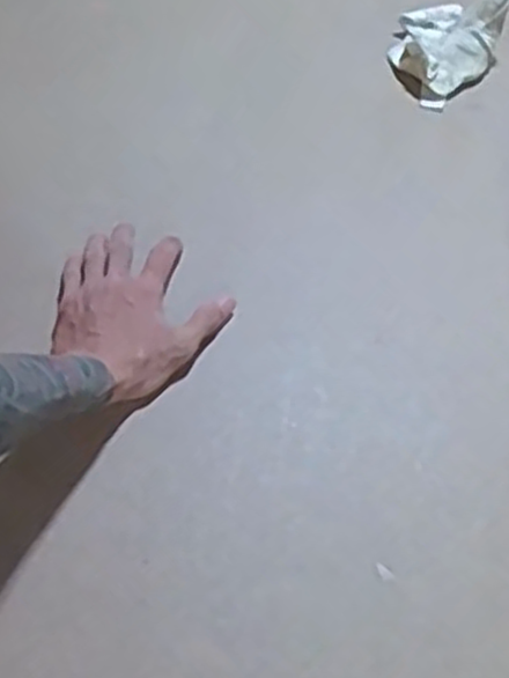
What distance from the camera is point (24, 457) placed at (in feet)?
1.945

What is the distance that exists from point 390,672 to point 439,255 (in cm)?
34.2

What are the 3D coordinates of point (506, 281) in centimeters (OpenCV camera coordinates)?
(20.4, -4.8, 71.2)

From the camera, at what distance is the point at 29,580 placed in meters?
0.557

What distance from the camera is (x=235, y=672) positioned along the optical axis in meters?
0.529

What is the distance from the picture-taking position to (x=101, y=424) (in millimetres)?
610

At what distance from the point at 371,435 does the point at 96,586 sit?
0.216 meters

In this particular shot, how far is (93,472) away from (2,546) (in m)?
0.076

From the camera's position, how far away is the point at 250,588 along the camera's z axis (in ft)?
1.835

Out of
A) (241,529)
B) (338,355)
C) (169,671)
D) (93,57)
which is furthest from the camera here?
(93,57)

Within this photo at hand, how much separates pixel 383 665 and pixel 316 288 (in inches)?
11.52

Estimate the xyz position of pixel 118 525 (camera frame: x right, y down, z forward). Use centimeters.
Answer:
(-9.2, 12.4, 57.9)

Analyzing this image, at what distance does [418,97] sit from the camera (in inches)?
32.81

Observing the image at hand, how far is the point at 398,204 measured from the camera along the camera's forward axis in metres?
0.762

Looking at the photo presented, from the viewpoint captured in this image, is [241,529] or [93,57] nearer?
[241,529]

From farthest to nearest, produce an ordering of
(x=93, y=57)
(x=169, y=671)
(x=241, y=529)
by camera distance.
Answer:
(x=93, y=57)
(x=241, y=529)
(x=169, y=671)

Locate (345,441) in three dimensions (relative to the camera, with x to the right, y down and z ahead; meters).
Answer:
(0.063, 0.072, 0.621)

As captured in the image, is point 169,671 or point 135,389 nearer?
point 169,671

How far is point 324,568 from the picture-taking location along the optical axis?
0.571 meters

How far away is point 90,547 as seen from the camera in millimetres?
570

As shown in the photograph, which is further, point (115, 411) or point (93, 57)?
point (93, 57)

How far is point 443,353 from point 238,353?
156 millimetres

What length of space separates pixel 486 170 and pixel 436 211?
0.071 metres
